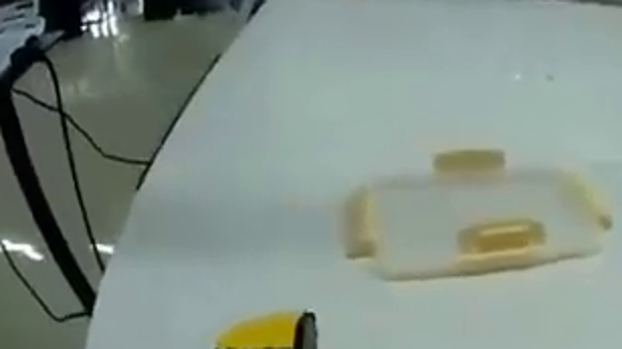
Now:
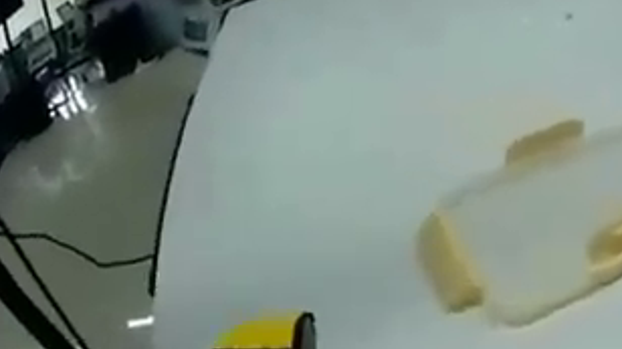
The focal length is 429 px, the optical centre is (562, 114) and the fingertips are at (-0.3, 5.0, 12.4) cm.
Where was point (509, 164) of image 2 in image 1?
[438, 171]
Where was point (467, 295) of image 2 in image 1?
[361, 248]
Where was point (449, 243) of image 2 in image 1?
[366, 209]
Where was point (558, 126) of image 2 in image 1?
[482, 151]
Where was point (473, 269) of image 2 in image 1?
[374, 232]
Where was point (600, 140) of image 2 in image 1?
[521, 175]
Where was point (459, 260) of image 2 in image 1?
[366, 223]
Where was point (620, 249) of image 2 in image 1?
[486, 249]
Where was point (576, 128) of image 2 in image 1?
[498, 158]
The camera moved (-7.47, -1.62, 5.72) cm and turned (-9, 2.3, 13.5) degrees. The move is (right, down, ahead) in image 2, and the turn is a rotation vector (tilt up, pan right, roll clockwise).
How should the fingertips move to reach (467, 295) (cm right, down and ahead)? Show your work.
Same point in image 1: (361, 248)
Lens distortion: too large to triangulate
Estimated depth ≈ 20.8 cm
Right of the camera ≈ -5.0 cm
Down from the camera ≈ 9.6 cm
From the fingertips = (right, down, depth) - fingertips = (-5.0, 9.6, 20.8) - (-0.3, 5.0, 12.4) = (-4.7, 4.6, 8.4) cm
Is that point where the fingertips would close? no
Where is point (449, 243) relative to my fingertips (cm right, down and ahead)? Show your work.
Same point in image 1: (366, 209)
Lens distortion: too large to triangulate
Estimated depth ≈ 22.9 cm
Right of the camera ≈ -6.4 cm
Down from the camera ≈ 7.3 cm
From the fingertips = (right, down, depth) - fingertips = (-6.4, 7.3, 22.9) - (-0.3, 5.0, 12.4) = (-6.1, 2.3, 10.5) cm
Is that point where the fingertips would close? no
